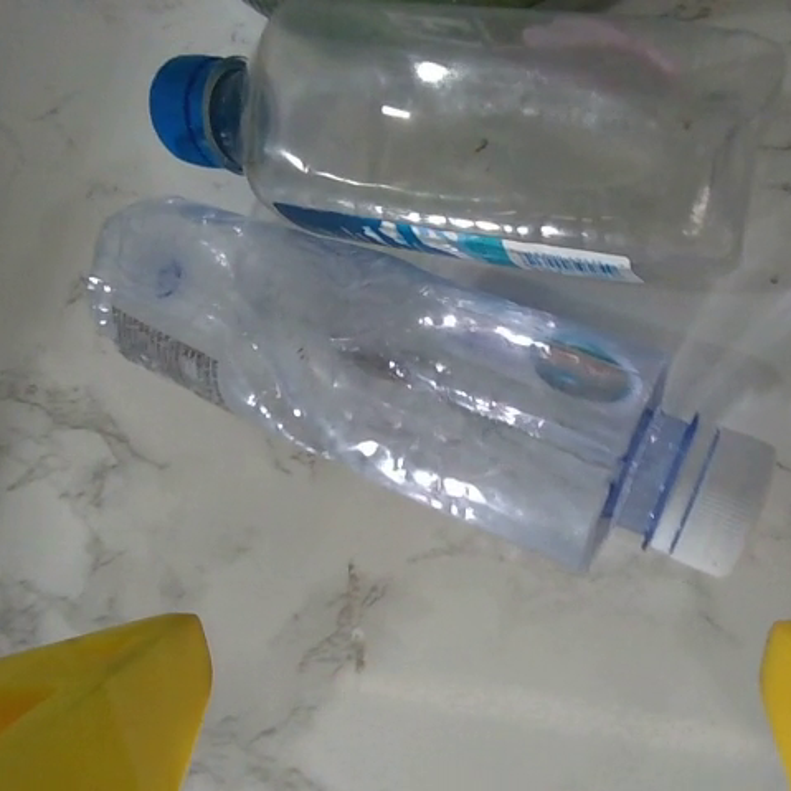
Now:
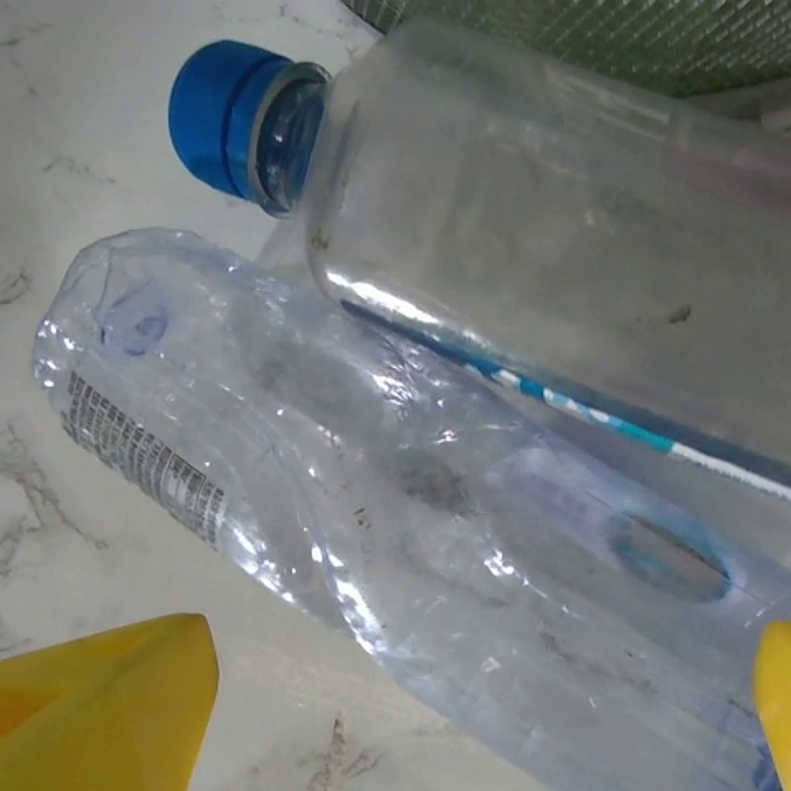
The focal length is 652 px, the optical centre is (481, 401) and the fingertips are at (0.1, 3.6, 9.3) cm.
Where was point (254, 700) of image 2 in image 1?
[288, 560]
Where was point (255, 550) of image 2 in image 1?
[250, 402]
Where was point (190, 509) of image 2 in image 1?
[201, 381]
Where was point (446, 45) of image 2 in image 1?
[312, 14]
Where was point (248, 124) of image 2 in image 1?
[200, 107]
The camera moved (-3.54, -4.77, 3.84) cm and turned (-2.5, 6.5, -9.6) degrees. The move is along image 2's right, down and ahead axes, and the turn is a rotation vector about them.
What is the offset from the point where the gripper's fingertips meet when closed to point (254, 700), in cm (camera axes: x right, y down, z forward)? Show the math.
Same point in image 1: (288, 560)
Lens distortion: small
Without the rotation = (288, 560) rotated by (2.5, -6.5, 9.6) degrees = (184, 495)
Parallax in y = 495 - 700 = -205 px
Pixels from centre = 495 - 401 = 94 px
Depth = (focal length × move down - pixels from centre × move ahead) / parallax = (652 × (-4.77) - 94 × 3.84) / (-205) = (-3110.04 - 360.96) / (-205) = -3471 / (-205) = 16.9 cm
Right of the camera = (x - centre x) × depth / focal length = (254 - 481) × 16.9 / 652 = -5.9 cm
Down from the camera = (y - centre y) × depth / focal length = (700 - 401) × 16.9 / 652 = 7.8 cm
From the fingertips = (right, down, depth) - fingertips = (-5.9, 7.8, 16.9) - (0.1, 3.6, 9.3) = (-6.0, 4.2, 7.6) cm
Would the fingertips close on that exact spot? no
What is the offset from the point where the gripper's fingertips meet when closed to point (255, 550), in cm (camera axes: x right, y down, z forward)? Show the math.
Same point in image 1: (250, 402)
Lens distortion: small
Without the rotation = (250, 402) rotated by (2.5, -6.5, 9.6) degrees = (168, 326)
Parallax in y = 326 - 550 = -224 px
Pixels from centre = 326 - 401 = -75 px
Depth = (focal length × move down - pixels from centre × move ahead) / parallax = (652 × (-4.77) - (-75) × 3.84) / (-224) = (-3110.04 - (-288)) / (-224) = -2822.04 / (-224) = 12.6 cm
Right of the camera = (x - centre x) × depth / focal length = (255 - 481) × 12.6 / 652 = -4.4 cm
Down from the camera = (y - centre y) × depth / focal length = (550 - 401) × 12.6 / 652 = 2.9 cm
From the fingertips = (right, down, depth) - fingertips = (-4.4, 2.9, 12.6) - (0.1, 3.6, 9.3) = (-4.5, -0.7, 3.3) cm
Would the fingertips close on that exact spot? no
